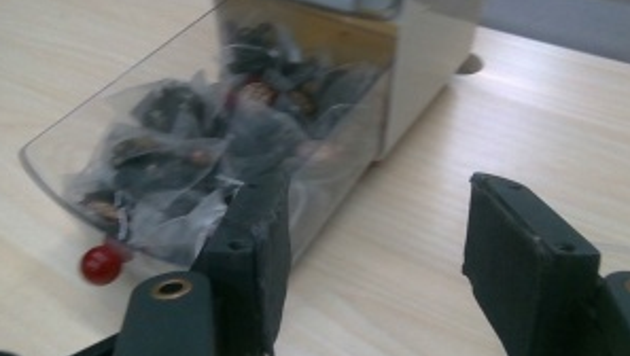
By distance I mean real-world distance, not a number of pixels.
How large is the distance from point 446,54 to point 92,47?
30.6 centimetres

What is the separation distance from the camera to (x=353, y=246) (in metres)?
0.252

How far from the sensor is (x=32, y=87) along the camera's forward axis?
36.6 cm

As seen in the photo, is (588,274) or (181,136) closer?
(588,274)

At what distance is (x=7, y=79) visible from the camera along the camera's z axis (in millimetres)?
376

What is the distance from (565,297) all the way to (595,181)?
10.38 inches

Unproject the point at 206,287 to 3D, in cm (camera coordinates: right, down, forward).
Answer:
(-1.6, 1.6, 6.9)

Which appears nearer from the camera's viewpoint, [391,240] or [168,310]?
[168,310]

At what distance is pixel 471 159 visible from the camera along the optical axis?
304mm

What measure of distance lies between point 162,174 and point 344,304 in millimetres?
108

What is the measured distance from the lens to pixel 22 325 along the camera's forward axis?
0.722 feet

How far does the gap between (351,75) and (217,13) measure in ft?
0.296

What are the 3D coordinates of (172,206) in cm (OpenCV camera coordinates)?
(-6.3, 1.3, 20.8)

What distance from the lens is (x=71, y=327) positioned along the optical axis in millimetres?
219

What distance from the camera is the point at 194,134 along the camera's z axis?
24.4 cm

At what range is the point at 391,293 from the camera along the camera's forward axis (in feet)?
0.756

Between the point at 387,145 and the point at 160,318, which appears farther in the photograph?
the point at 387,145

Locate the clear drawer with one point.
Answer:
(206, 149)
